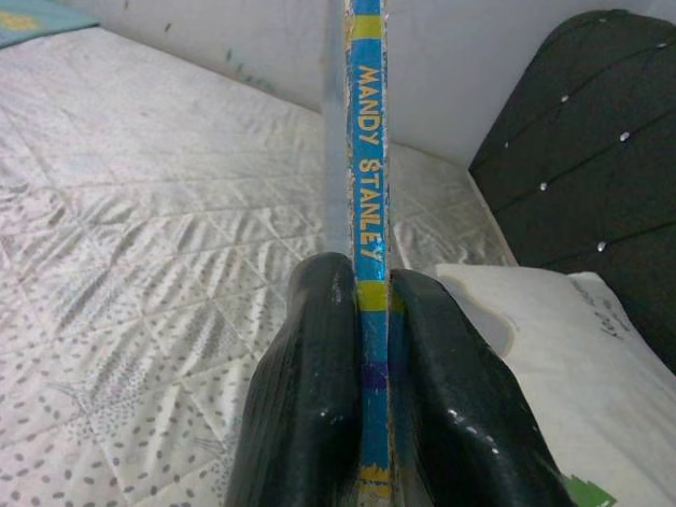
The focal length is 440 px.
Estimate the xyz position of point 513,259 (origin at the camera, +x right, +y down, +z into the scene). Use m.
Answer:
(0.428, 0.016, 1.062)

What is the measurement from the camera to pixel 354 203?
89 mm

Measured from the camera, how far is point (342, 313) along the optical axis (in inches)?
2.83

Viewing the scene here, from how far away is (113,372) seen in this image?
47.6cm

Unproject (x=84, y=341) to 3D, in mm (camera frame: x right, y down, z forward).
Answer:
(-284, 99, 492)

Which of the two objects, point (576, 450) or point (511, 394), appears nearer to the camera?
point (511, 394)

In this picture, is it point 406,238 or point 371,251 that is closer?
point 371,251

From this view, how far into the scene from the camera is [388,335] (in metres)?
0.084

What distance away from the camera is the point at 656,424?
47.6cm

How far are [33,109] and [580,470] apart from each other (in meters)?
1.015

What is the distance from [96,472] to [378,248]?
43.4 centimetres

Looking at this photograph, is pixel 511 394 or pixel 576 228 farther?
pixel 576 228

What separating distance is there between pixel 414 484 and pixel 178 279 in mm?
599

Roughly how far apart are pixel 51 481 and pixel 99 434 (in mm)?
52

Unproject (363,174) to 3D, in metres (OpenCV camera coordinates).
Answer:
(0.005, -0.016, 0.088)

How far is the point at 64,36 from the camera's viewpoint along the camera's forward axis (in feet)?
3.665

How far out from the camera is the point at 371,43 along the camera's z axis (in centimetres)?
8.8

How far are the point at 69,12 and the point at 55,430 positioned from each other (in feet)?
4.169

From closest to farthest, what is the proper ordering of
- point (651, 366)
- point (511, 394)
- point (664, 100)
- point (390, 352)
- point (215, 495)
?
1. point (511, 394)
2. point (390, 352)
3. point (215, 495)
4. point (651, 366)
5. point (664, 100)

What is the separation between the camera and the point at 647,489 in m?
0.419

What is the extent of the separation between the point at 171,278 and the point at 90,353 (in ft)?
0.515

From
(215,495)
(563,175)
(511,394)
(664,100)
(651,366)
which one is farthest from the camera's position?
(563,175)

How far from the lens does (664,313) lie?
0.683 metres
